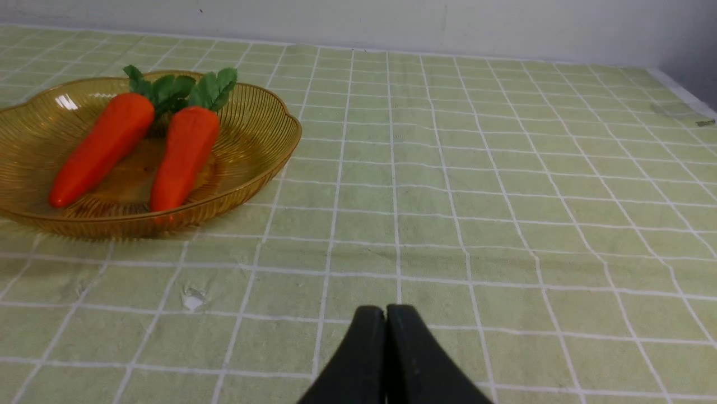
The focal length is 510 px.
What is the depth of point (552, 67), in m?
0.716
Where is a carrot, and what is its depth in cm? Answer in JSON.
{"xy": [192, 132], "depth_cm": 40.4}
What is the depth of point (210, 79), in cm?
46.8
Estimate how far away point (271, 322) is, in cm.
29.8
